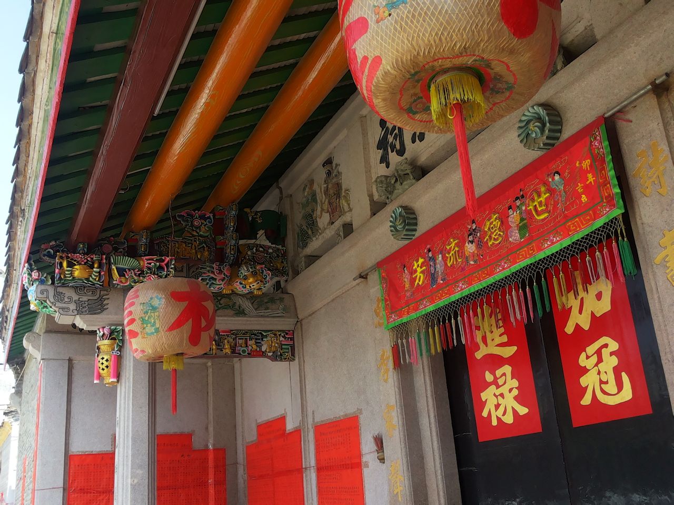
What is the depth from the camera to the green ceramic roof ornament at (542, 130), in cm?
345.1
